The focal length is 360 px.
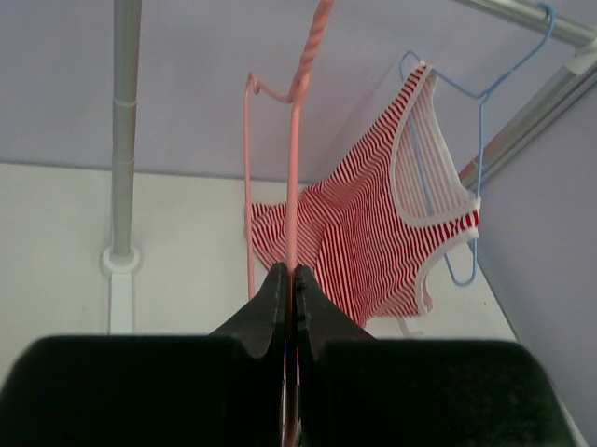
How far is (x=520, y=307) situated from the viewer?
35.19 inches

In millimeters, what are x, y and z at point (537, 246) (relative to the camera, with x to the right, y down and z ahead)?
(566, 46, 856)

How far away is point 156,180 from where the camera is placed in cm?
72.0

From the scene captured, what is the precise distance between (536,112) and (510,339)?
0.533 metres

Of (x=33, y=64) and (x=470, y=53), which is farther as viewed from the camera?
(x=470, y=53)

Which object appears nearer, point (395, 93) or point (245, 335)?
point (245, 335)

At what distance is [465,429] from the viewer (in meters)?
0.029

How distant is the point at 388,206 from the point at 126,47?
0.424 m

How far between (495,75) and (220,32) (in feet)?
1.739

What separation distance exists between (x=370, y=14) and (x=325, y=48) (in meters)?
0.083

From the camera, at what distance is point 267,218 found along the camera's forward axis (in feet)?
2.444

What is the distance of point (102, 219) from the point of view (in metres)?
0.634

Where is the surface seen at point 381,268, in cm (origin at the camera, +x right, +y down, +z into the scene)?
(13.2, 6.8, 58.9)

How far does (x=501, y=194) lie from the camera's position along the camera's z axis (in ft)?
3.104

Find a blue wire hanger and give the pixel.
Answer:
(480, 93)

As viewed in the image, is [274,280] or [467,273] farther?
[467,273]

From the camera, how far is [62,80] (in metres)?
0.527

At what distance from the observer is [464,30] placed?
60.1 centimetres
